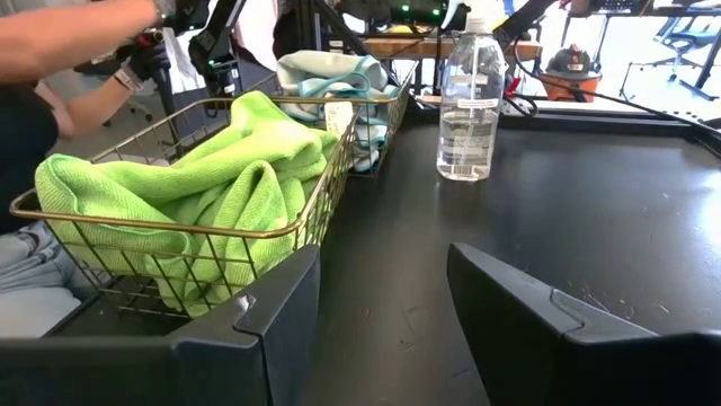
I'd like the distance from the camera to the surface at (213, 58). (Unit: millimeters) The depth is 825 mm.
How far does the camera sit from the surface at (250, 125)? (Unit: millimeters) It's roughly 410 mm from the lens.
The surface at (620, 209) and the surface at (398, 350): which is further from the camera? The surface at (620, 209), by depth.
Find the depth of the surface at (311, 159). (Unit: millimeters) Close to 359 mm.
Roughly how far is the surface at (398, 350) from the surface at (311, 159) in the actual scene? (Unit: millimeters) I'd say 189 mm.
